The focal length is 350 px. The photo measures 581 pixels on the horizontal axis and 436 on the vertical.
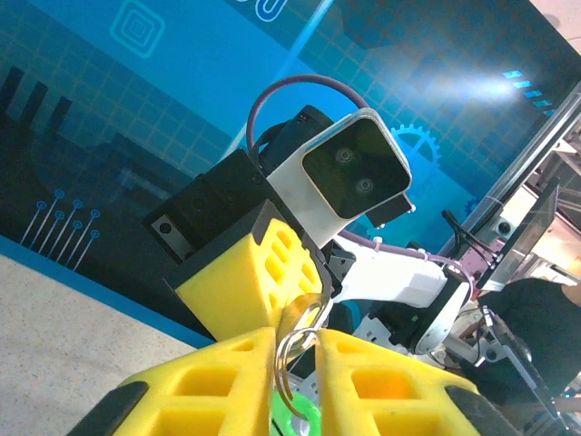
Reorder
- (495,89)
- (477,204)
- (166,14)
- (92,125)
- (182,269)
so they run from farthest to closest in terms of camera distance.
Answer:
(477,204) → (495,89) → (92,125) → (166,14) → (182,269)

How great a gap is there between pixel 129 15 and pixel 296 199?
1.953 ft

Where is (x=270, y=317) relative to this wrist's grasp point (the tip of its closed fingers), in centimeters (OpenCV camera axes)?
(-0.7, -0.3, 1.8)

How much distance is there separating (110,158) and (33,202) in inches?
6.96

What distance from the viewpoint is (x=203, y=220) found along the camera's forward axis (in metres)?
0.176

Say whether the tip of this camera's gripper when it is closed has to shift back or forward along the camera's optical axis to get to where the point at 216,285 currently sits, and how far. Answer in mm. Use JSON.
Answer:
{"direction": "forward", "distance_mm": 27}

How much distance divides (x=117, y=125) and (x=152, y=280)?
0.321m

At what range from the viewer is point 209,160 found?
687 millimetres

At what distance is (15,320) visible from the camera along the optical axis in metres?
0.544

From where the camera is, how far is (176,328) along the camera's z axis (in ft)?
2.487

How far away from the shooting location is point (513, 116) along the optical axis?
2.384 ft

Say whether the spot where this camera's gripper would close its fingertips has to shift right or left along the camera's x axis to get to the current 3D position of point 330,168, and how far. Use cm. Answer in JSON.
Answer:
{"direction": "right", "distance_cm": 1.9}

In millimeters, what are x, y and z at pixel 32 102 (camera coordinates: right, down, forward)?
(-460, -205, 623)

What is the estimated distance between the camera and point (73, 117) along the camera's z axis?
63.7cm

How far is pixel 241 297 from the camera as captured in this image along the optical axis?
11.6cm

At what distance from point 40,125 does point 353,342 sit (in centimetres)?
75.3

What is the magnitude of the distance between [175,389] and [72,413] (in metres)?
0.552

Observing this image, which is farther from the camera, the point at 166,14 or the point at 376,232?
the point at 376,232

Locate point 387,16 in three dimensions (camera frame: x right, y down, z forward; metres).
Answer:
(0.177, -0.367, 0.641)

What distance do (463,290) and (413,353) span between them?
10.5cm

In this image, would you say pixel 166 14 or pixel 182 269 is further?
pixel 166 14

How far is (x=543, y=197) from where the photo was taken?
23.64 inches

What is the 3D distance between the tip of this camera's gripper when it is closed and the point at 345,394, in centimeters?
3.4

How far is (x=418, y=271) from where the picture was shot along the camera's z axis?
1.352 ft

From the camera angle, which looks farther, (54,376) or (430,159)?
(430,159)

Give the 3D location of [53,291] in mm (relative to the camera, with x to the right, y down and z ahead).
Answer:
(-431, 134, 636)

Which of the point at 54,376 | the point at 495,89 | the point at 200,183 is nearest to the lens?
the point at 200,183
